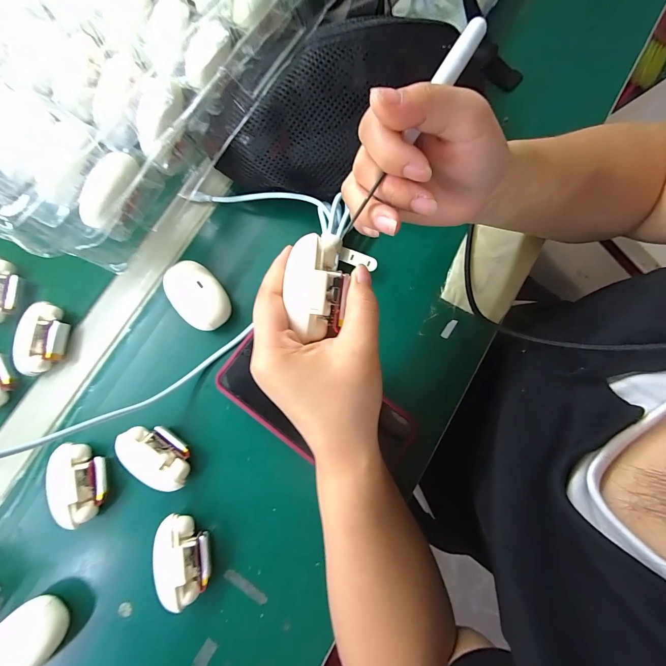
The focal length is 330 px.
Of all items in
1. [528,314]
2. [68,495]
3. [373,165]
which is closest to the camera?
[373,165]

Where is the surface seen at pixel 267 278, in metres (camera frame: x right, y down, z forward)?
(-0.041, -0.034, 0.205)

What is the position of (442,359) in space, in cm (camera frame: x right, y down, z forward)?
(10.0, 2.4, 30.2)

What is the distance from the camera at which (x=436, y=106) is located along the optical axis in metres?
0.163

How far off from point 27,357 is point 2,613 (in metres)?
0.205

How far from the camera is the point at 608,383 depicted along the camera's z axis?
0.706 feet

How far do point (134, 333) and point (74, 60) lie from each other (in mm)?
234

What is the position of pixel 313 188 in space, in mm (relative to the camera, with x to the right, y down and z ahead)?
(-18, -134, 307)

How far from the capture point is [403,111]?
0.161 meters

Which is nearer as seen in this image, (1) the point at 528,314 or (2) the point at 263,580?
(2) the point at 263,580

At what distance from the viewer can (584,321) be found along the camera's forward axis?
0.839 ft

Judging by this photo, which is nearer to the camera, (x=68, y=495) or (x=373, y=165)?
(x=373, y=165)

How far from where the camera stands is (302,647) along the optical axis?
259 mm

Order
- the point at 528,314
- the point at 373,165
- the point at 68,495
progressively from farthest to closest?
the point at 528,314
the point at 68,495
the point at 373,165

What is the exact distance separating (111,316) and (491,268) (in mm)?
366

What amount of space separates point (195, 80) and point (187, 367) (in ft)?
0.780

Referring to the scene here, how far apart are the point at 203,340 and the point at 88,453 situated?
132 mm

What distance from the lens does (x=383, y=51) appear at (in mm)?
265

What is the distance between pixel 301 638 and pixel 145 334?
28.7cm

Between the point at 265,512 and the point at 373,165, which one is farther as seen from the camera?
the point at 265,512

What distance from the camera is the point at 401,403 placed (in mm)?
288

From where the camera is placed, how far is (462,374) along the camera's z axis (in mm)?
298

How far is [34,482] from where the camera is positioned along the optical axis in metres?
0.290
